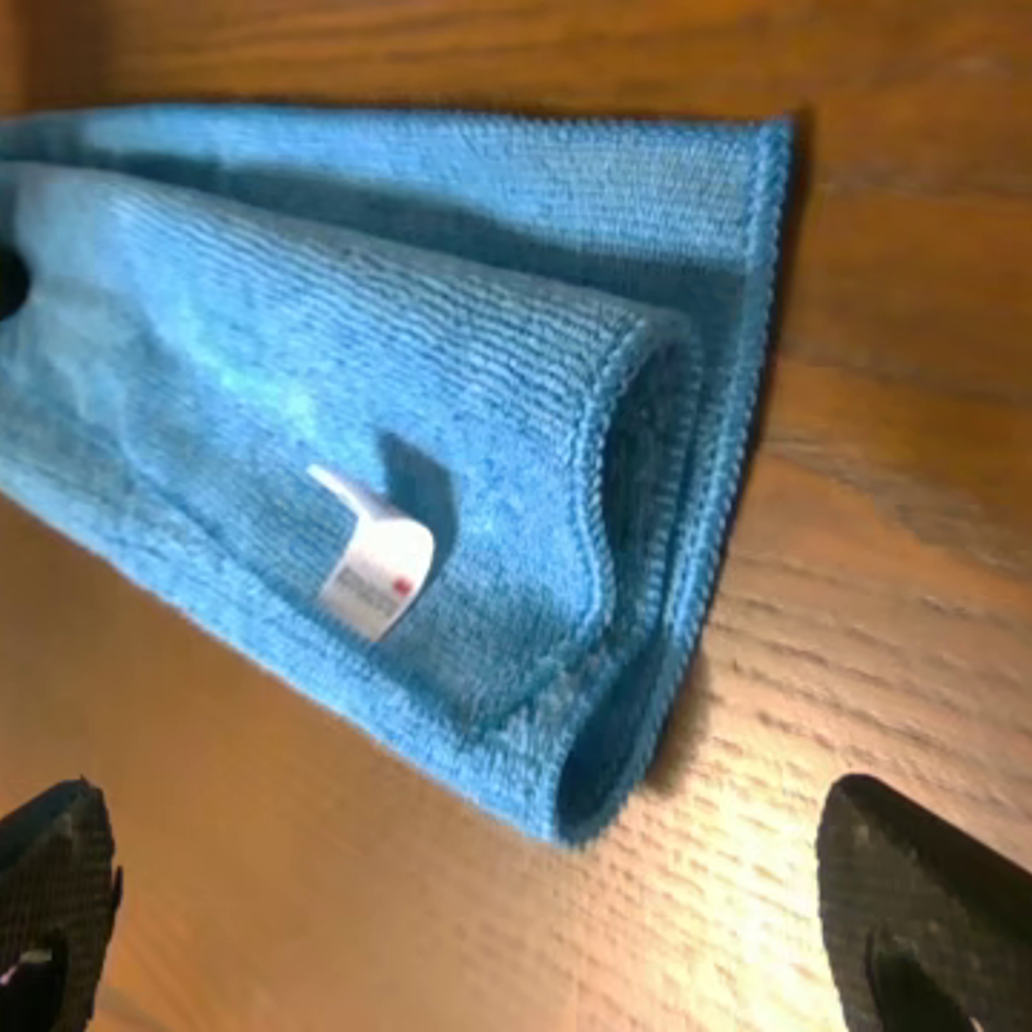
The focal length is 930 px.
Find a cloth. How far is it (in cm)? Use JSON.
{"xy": [434, 302], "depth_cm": 15.5}
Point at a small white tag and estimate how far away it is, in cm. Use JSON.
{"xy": [376, 583], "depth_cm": 17.9}
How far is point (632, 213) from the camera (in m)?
0.147
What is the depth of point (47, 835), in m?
0.082
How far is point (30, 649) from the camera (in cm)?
32.5
